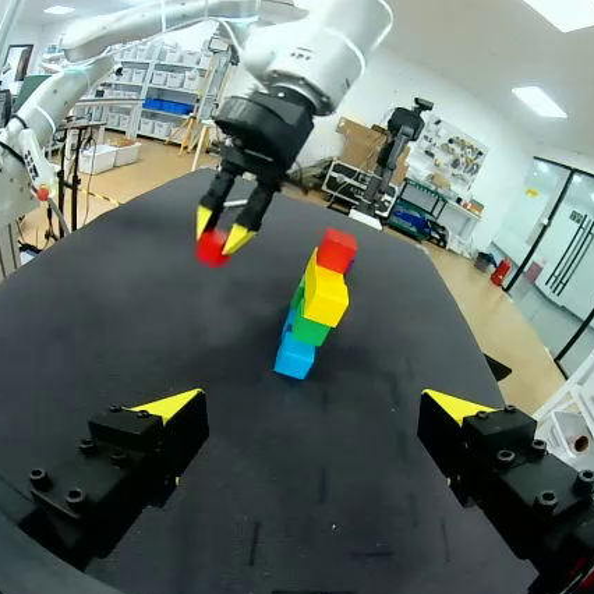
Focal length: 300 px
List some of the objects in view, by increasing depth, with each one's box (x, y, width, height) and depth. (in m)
- yellow block: [422, 389, 73, 36]; 0.079 m
- yellow block: [131, 389, 73, 35]; 0.081 m
- yellow block: [304, 248, 45, 80]; 0.247 m
- blue block: [275, 332, 40, 47]; 0.261 m
- green block: [293, 298, 39, 49]; 0.268 m
- white storage box: [79, 145, 38, 29]; 2.028 m
- white storage box: [114, 142, 27, 25]; 2.419 m
- white storage box: [166, 73, 19, 15]; 3.164 m
- cardboard box: [336, 117, 74, 68]; 3.756 m
- glass door: [489, 159, 81, 127]; 3.839 m

